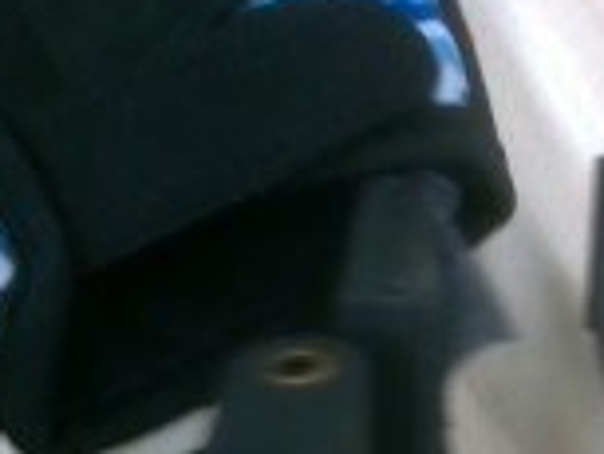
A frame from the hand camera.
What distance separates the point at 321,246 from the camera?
9 cm
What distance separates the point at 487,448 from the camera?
12 cm
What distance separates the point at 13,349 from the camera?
11 cm
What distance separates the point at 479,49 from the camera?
13 cm
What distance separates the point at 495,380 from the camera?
12 cm
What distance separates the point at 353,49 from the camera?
11 cm
